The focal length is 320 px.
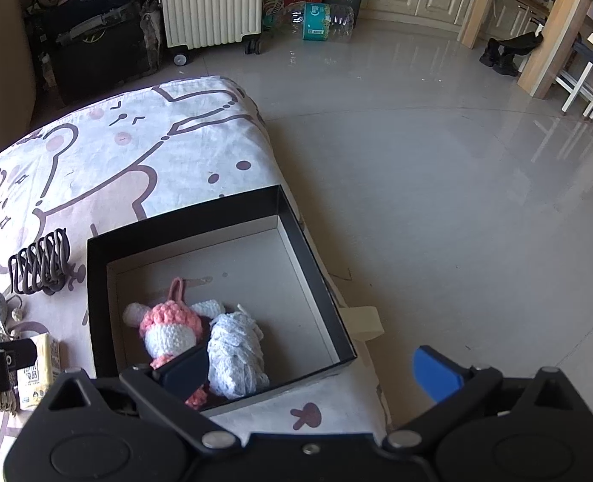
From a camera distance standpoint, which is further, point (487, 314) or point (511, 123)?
point (511, 123)

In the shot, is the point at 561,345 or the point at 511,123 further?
the point at 511,123

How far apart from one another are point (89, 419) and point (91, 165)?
1.525 ft

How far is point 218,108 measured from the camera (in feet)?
1.571

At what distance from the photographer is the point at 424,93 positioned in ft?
2.888

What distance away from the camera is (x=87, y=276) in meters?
0.229

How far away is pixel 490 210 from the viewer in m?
0.610

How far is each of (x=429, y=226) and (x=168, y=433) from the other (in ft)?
1.948

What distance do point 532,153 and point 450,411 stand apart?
105.8 centimetres

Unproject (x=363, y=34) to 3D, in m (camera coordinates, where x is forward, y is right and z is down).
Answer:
(1.157, 0.273, -0.913)

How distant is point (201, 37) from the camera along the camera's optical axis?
86.1 centimetres

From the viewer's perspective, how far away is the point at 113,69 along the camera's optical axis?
77.4cm

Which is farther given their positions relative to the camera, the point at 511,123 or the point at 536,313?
the point at 511,123

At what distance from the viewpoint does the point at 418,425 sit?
0.056m

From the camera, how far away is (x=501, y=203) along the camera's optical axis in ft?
2.053

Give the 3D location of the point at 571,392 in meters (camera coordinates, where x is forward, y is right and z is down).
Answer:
(0.055, 0.076, 0.039)

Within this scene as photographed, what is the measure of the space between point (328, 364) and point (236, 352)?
0.305 feet
